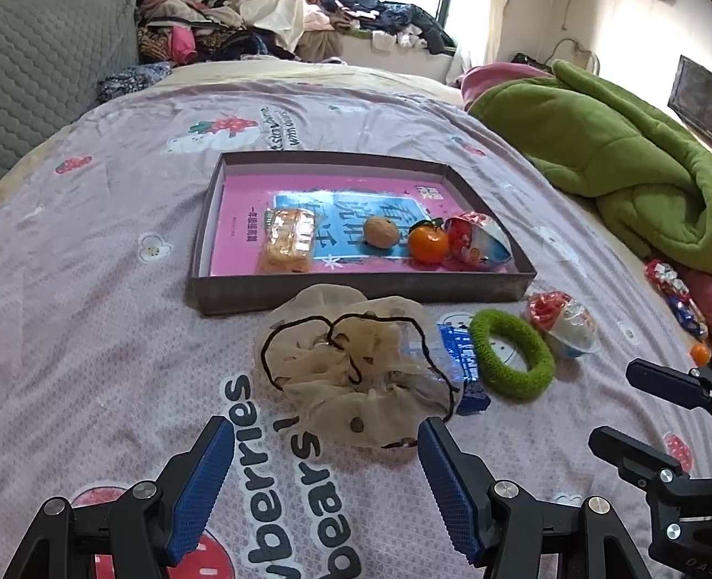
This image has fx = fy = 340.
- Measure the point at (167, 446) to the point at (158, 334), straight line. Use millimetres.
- The distance is about 81 millimetres.
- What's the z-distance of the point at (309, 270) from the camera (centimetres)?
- Somewhere near 25.8 centimetres.
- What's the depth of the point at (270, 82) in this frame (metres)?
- About 0.750 metres.
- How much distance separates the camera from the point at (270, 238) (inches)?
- I'd say 10.3 inches.
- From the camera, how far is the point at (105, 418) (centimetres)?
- It's about 14.8 centimetres away.
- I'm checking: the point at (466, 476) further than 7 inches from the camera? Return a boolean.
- False
